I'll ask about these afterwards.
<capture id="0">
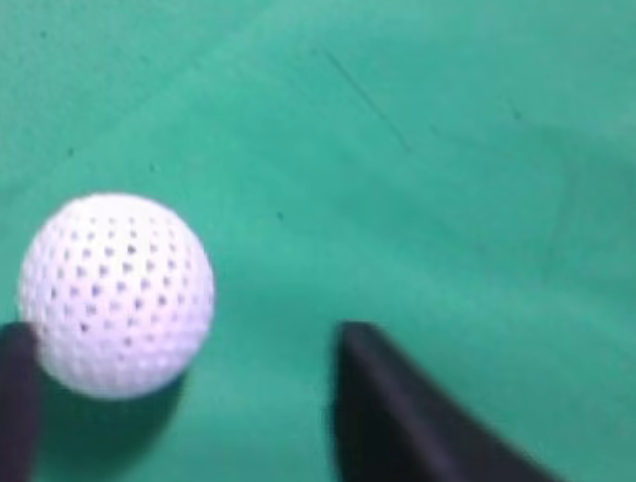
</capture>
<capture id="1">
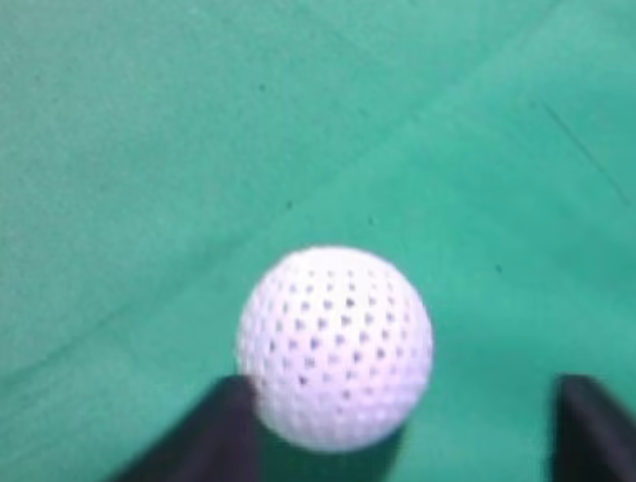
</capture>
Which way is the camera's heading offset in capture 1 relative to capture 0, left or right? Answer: left
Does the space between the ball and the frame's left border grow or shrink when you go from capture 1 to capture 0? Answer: shrink
